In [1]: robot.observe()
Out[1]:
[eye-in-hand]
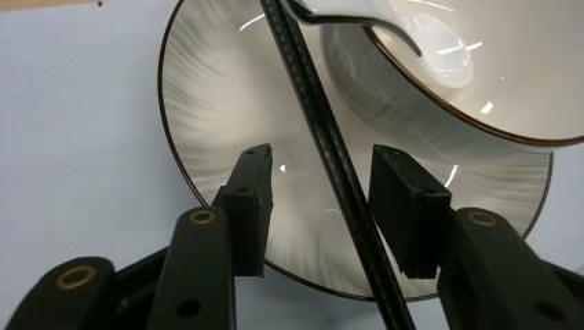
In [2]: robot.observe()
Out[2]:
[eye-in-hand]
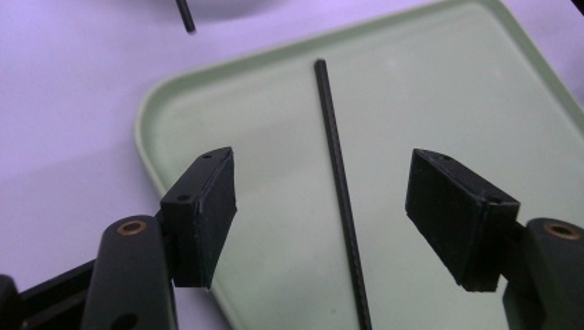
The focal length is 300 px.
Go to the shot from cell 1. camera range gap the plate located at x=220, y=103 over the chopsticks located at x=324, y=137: 47 mm.
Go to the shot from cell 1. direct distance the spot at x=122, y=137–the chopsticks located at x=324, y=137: 98 mm.
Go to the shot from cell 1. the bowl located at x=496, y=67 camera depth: 141 mm.
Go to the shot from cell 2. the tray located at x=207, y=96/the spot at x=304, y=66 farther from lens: The spot at x=304, y=66.
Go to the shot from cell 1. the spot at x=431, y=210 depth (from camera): 72 mm.
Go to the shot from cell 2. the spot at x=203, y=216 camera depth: 72 mm.
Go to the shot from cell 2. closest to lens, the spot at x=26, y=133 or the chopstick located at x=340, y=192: The spot at x=26, y=133.
